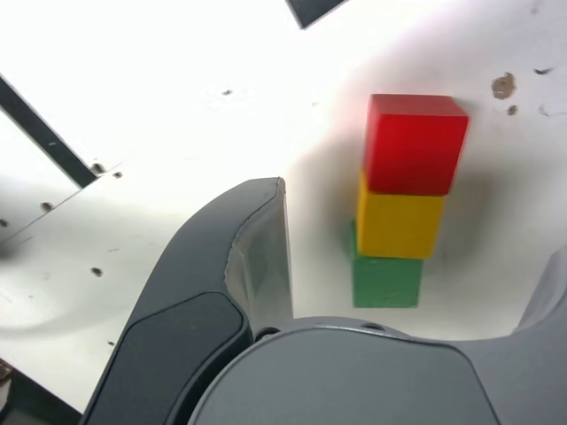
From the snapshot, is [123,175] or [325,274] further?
[325,274]

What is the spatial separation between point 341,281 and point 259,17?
0.184 meters

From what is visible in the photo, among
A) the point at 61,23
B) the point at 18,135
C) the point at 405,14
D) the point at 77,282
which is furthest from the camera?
the point at 77,282

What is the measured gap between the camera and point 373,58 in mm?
178

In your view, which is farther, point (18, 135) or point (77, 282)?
point (77, 282)

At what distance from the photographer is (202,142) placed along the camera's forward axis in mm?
217

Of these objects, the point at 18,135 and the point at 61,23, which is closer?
the point at 61,23

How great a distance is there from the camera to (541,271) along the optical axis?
23.2 centimetres

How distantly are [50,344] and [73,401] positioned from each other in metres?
0.115

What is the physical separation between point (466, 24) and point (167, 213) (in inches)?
8.34

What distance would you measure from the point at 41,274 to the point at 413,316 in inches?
12.69

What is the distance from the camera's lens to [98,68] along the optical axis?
201 mm

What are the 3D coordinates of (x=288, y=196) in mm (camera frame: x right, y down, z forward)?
(5, -11, 229)

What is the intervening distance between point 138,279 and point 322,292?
15.5 centimetres

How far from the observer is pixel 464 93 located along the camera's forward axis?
0.180 metres

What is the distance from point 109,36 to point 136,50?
0.053ft

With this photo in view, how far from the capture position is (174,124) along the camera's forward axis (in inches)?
8.37

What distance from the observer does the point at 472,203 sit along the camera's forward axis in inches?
8.38

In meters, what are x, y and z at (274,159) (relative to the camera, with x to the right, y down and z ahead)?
(-0.004, -0.033, 0.216)

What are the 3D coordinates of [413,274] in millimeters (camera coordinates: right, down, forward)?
(78, 36, 202)

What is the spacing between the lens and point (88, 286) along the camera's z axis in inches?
12.09

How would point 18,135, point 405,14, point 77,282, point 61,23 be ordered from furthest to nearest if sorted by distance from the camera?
point 77,282, point 18,135, point 61,23, point 405,14

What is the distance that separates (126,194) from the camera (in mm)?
246
